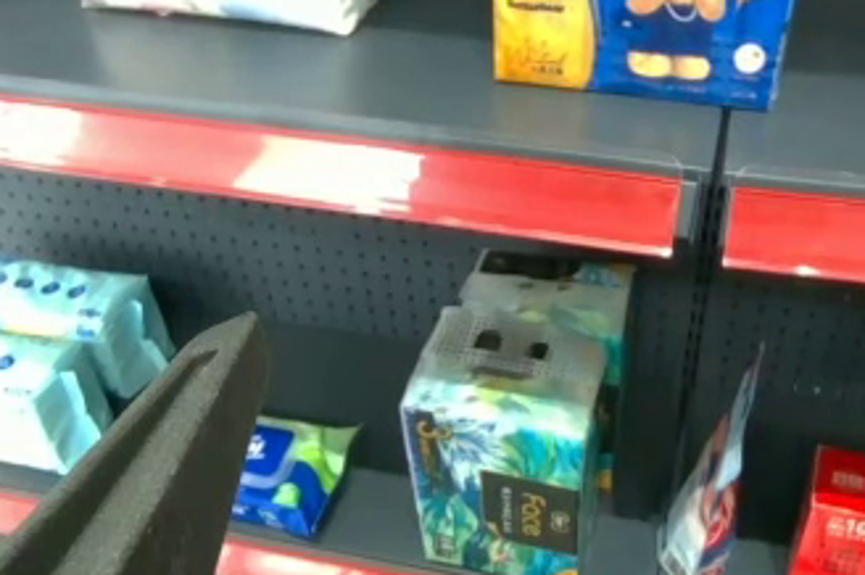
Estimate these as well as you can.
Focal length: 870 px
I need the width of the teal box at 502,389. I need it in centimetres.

It's about 13.7 cm across.

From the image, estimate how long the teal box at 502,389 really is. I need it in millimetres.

close to 212 mm

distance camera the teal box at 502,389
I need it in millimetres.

The teal box at 502,389 sits about 615 mm away.

